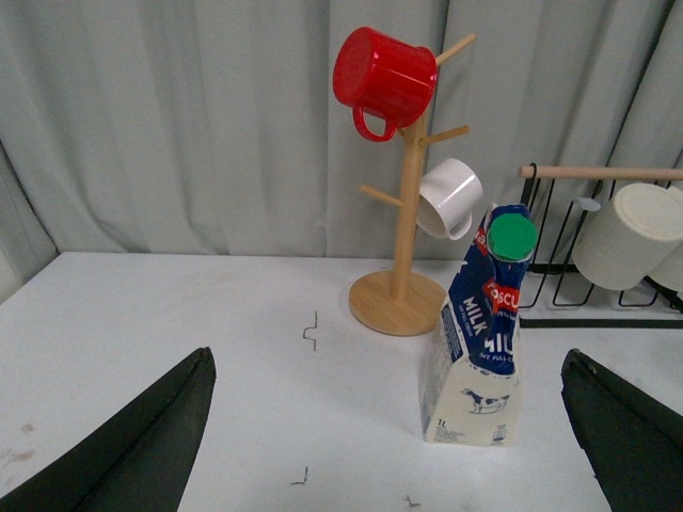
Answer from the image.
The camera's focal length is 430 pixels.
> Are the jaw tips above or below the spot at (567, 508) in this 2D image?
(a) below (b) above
b
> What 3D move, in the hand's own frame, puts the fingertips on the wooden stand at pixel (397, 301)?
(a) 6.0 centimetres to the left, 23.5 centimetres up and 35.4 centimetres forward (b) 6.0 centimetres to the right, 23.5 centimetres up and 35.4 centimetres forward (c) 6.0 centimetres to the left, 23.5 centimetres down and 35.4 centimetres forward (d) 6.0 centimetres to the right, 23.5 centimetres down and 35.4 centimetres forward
d
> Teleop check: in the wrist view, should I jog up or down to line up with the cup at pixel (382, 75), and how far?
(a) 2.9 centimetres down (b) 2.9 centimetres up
b
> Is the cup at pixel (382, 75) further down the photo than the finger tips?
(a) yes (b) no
b
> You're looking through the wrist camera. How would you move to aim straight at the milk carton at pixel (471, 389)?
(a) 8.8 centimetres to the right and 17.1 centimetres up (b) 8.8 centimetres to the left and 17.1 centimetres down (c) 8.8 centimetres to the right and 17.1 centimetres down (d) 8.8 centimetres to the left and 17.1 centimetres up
c
